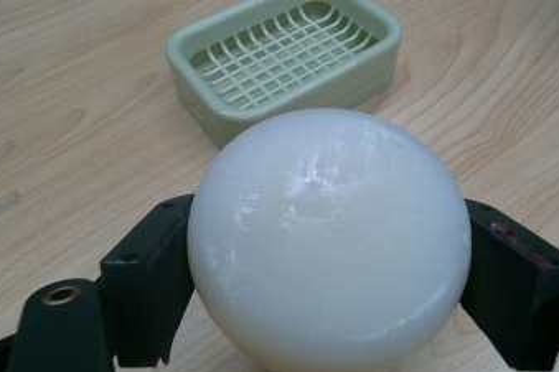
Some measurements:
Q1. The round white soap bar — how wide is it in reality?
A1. 2.1 inches

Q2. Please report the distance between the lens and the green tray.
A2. 8.7 inches

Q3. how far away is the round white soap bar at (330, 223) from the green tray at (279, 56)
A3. 7.2 inches

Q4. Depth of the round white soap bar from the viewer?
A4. 2.5 inches

